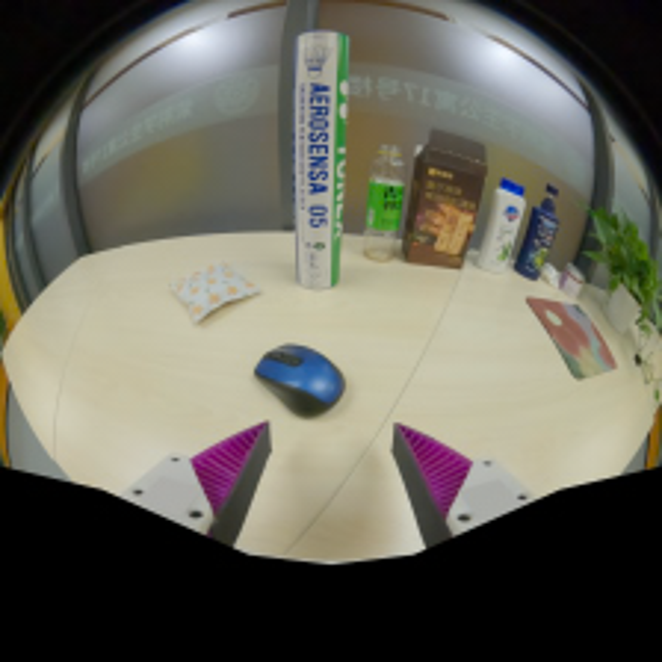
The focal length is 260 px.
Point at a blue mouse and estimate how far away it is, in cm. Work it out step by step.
Pixel: (297, 376)
Edge pixels: (282, 398), (322, 355)
Size in the image = sqrt((322 - 282)**2 + (398 - 355)**2) = 59 px
Actual size ~ 5.4 cm
Depth = focal length * actual size / size in the image = 260 * 5.4 / 59 = 23.8 cm
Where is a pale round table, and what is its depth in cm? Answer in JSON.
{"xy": [119, 341], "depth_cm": 28.8}
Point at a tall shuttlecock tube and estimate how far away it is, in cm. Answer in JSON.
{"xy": [317, 155], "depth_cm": 24.8}
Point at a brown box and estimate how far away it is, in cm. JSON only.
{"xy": [447, 202], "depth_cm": 36.2}
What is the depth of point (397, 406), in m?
0.241
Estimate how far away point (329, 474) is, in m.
0.192
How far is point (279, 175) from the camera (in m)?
0.526
